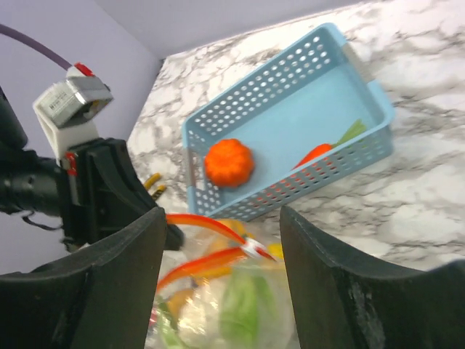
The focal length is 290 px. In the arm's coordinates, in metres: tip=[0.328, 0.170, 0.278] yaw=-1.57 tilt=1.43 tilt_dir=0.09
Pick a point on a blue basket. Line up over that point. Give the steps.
Blue basket: pixel (296, 105)
Going straight down, the gripper lands at: (355, 284)
Error right in the image ≈ -0.031 m
Error up in the image ≈ 0.296 m
Image right, in the arm's axes = (cos(yaw), sin(yaw)) = (cos(-1.57), sin(-1.57)) = (0.001, -1.000)
Image up, in the arm's axes = (-sin(yaw), cos(yaw)) = (1.000, 0.001)
Move = error right × image right + error up × image up = -0.031 × (0.001, -1.000) + 0.296 × (1.000, 0.001) = (0.296, 0.031) m
Goal = tip + move = (0.328, 0.170) + (0.296, 0.031) = (0.624, 0.201) m
Distance to move = √(0.296² + 0.031²) = 0.298 m
Lined up already (within 0.02 m)? 0.298 ≥ 0.02, so no
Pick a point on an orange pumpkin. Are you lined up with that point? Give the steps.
Orange pumpkin: pixel (229, 163)
Going straight down, the gripper lands at: (355, 284)
Error right in the image ≈ -0.137 m
Error up in the image ≈ 0.190 m
Image right, in the arm's axes = (cos(yaw), sin(yaw)) = (cos(-1.57), sin(-1.57)) = (0.001, -1.000)
Image up, in the arm's axes = (-sin(yaw), cos(yaw)) = (1.000, 0.001)
Move = error right × image right + error up × image up = -0.137 × (0.001, -1.000) + 0.190 × (1.000, 0.001) = (0.190, 0.137) m
Goal = tip + move = (0.328, 0.170) + (0.190, 0.137) = (0.518, 0.307) m
Distance to move = √(0.190² + 0.137²) = 0.234 m
Lined up (within 0.02 m)? 0.234 ≥ 0.02, so no
